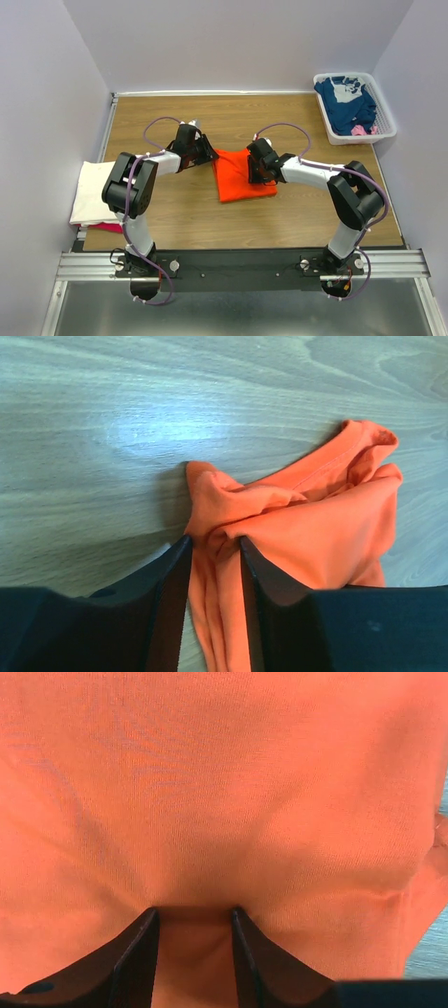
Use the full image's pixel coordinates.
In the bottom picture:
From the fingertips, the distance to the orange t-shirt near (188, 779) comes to 5.4 centimetres.
